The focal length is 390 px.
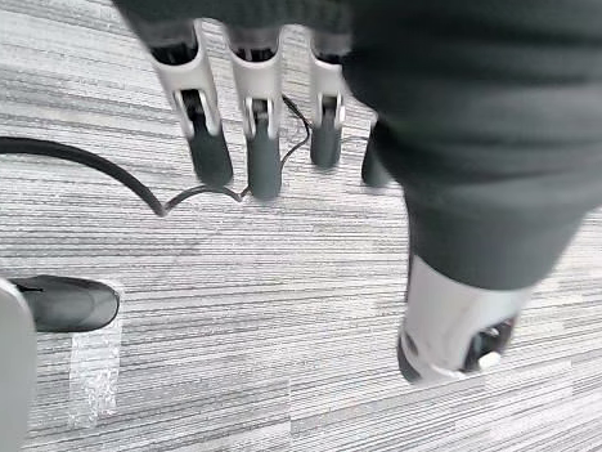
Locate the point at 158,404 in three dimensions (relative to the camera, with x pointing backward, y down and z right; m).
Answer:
(-0.580, 0.263, -0.208)

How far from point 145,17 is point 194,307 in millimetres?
570

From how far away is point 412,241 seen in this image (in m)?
0.089

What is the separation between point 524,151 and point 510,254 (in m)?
0.022

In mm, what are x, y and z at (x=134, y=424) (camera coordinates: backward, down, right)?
(-565, 283, -237)

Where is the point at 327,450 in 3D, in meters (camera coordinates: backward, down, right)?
(-0.676, 0.396, 0.047)

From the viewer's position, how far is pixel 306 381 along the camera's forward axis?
67.3 cm

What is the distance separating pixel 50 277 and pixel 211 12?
22.29 inches

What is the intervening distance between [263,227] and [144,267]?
19.3 centimetres

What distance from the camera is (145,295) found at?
0.590 m

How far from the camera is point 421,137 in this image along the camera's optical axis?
0.214ft

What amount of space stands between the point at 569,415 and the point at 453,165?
1246 mm

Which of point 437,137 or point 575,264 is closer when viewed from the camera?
point 437,137

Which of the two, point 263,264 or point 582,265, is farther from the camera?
point 582,265

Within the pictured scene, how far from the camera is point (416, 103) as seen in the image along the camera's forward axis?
0.201 feet

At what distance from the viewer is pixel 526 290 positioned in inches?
3.16

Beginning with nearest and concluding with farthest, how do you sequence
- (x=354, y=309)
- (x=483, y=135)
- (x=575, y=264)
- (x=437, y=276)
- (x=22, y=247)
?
(x=483, y=135) < (x=437, y=276) < (x=22, y=247) < (x=354, y=309) < (x=575, y=264)

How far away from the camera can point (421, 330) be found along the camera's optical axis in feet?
0.326

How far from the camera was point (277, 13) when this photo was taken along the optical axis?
7.8 cm

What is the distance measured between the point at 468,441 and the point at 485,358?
35.26 inches

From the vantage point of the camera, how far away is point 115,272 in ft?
1.891

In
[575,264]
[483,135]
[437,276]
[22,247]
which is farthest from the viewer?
[575,264]

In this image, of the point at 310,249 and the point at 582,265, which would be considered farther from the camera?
the point at 582,265
